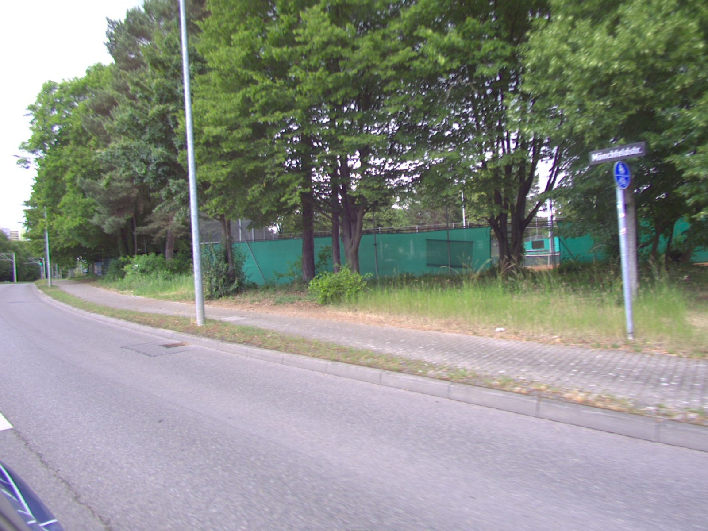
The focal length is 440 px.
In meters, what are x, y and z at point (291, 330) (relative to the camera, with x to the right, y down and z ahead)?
(-1.29, 1.31, 9.12)

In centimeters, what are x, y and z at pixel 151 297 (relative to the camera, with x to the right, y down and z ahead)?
(-899, 136, 1975)

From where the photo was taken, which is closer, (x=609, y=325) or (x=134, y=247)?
(x=609, y=325)

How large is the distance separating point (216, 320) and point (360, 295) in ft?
12.0

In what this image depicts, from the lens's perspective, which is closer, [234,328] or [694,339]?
[694,339]

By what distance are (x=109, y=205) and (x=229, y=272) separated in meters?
14.2

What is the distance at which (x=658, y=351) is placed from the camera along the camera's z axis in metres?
6.00

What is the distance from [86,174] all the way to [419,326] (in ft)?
91.3

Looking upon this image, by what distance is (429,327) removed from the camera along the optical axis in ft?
28.4

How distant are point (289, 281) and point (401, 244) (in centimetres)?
493

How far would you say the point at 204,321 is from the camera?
1066 centimetres

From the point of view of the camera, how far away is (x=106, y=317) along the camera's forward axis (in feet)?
43.8

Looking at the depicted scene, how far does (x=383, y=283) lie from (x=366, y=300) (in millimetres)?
5052

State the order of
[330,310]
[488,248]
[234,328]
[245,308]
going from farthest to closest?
[488,248] > [245,308] > [330,310] > [234,328]

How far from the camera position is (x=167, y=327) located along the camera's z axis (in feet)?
34.0

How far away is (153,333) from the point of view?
34.4 feet

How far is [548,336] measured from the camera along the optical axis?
717cm

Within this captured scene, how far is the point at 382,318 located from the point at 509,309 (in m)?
2.73

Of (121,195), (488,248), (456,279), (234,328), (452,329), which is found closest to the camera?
(452,329)

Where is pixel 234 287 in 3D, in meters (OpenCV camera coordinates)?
(-4.23, 0.75, 15.68)

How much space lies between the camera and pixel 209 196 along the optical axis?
566 inches

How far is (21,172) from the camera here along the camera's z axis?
104 feet

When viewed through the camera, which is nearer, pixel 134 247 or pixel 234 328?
pixel 234 328
